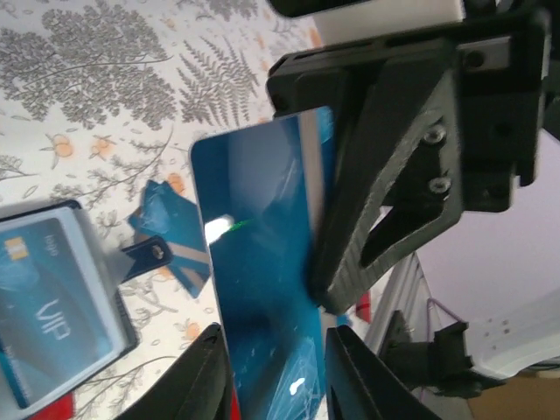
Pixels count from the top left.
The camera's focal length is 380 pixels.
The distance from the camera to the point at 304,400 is 10.5 cm.
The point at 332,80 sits 12.6 cm from the camera.
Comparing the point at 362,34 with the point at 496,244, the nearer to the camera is the point at 362,34.
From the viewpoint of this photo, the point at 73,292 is 21.2 cm away.
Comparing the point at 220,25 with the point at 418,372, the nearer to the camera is the point at 220,25.
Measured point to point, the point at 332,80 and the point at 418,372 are 52.0 cm apart.
